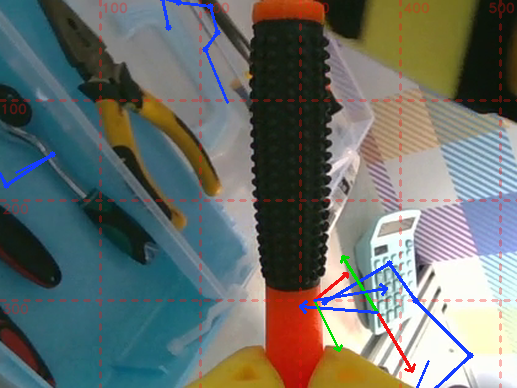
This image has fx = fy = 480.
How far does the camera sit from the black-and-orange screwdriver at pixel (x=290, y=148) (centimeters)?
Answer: 7.6
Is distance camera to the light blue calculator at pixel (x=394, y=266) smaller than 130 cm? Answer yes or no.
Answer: Yes
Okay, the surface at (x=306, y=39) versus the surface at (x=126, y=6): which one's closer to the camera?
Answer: surface at (x=306, y=39)
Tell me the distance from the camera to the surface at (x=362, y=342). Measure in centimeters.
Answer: 55.6
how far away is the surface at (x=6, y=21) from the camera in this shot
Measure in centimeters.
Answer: 22.8
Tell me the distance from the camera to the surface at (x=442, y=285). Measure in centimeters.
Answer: 73.3
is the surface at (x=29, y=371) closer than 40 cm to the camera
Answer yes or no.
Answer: Yes
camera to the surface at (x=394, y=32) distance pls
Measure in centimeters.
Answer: 13.6
